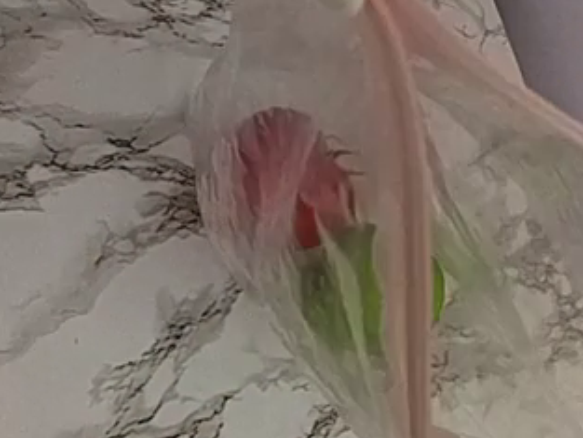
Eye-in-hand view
In this image, which is closer: the spot at pixel [162, 328] or the spot at pixel [0, 364]? Answer: The spot at pixel [0, 364]
Distance of the spot at pixel [162, 328] relative to the spot at pixel [166, 112]? Answer: 12.7 cm
How far does the camera sit from the spot at pixel [36, 131]? Answer: 32.3 cm
Tell me if the spot at pixel [2, 347] is beyond 70 cm from the camera. (Y/N) Answer: N
Quick one: depth of the spot at pixel [166, 112]? Answer: 37.1 cm
Need depth of the spot at pixel [107, 211] from the camera. Answer: 33.4 cm
What's the camera's distance to the spot at pixel [239, 271]? Answer: 36.4 cm
